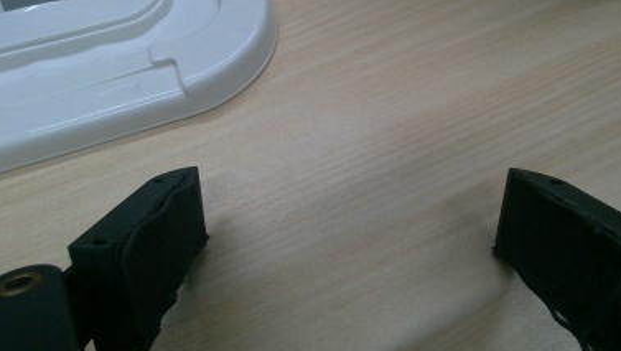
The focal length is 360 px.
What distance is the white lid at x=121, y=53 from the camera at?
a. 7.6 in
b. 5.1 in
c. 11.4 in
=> b.
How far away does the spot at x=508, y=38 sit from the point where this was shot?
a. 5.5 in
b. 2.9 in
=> a.
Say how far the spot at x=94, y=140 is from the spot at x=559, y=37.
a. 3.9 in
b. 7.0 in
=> b.
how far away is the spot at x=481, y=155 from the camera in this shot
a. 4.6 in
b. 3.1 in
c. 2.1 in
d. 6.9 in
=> a.
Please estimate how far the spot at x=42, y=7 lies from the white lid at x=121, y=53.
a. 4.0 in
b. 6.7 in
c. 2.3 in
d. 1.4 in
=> d.
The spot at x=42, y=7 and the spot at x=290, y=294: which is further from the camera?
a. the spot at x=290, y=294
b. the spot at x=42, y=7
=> b.
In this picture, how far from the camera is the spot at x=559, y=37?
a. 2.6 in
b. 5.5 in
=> b.
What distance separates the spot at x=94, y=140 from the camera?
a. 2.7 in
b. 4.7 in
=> b.
